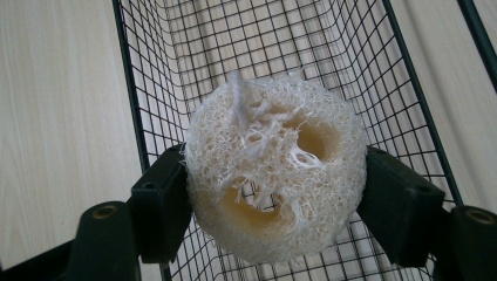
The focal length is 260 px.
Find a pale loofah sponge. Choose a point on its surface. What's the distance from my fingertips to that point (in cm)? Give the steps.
Where the fingertips would meet: pixel (268, 155), depth ≈ 11.2 cm
Pale loofah sponge: pixel (274, 146), depth ≈ 7.7 cm
Forward = object depth − fingertip depth = 7.7 − 11.2 = -3.5 cm
Right of the fingertips ≈ -0.1 cm
Down from the fingertips ≈ -0.5 cm
Total distance = √(forward² + right² + down²) = √((-3.5)² + (-0.1)² + (-0.5)²) = 3.5 cm
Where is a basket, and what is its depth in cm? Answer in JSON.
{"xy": [332, 40], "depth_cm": 21.3}
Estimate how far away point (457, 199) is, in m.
0.121
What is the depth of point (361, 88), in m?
0.204
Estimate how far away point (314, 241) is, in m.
0.077
